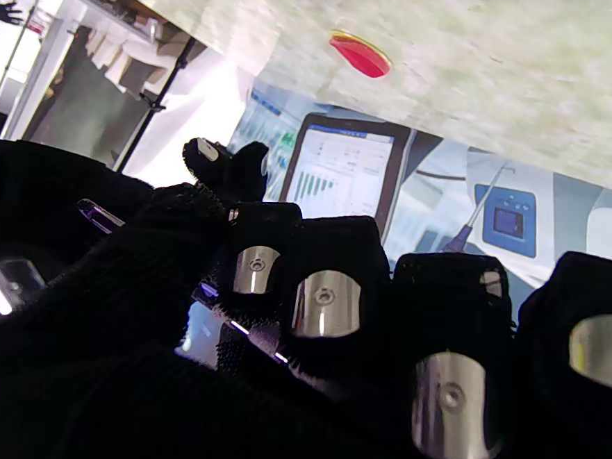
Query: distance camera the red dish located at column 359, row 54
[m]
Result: 0.450 m
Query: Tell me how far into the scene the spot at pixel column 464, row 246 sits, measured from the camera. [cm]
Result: 64.1 cm
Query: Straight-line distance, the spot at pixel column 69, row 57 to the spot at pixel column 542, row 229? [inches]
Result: 105.2 in
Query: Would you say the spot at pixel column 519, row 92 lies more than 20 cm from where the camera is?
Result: Yes
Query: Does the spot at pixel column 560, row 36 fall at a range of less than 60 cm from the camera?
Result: Yes
